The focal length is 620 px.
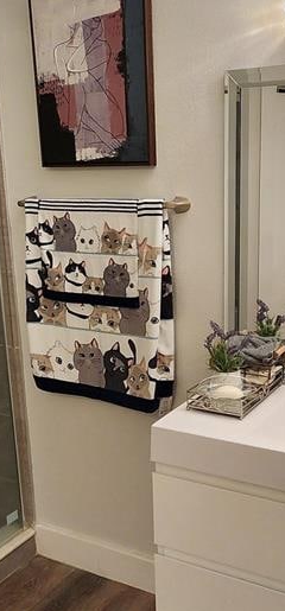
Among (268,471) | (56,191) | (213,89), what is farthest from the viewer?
(56,191)

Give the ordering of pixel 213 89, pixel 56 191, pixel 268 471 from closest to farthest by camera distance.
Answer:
pixel 268 471 → pixel 213 89 → pixel 56 191

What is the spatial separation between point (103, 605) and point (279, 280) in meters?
1.27

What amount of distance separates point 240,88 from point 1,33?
841 mm

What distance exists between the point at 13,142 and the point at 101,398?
886mm

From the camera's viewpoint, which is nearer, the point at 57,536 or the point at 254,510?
the point at 254,510

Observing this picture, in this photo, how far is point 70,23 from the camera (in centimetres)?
189

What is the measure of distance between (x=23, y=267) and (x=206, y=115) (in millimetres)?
844

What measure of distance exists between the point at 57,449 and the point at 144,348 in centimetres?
64

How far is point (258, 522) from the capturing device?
1.32 metres

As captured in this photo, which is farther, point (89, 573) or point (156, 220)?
point (89, 573)

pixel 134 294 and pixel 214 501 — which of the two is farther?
pixel 134 294

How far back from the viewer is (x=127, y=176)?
6.30 feet

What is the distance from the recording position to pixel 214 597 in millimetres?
1424

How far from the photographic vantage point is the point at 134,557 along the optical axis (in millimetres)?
2150

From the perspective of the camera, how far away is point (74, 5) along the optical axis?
1.87 metres

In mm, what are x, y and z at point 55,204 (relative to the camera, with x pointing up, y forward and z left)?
(306, 1985, 264)

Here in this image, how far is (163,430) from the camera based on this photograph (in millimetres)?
1425

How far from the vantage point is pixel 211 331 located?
72.7 inches

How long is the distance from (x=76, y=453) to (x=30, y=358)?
1.24 feet

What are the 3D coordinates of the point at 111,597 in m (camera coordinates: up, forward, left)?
(-1.03, 2.12, 0.11)

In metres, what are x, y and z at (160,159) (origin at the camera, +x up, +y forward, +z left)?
(0.42, 1.85, -0.06)

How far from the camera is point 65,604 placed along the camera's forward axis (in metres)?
2.10
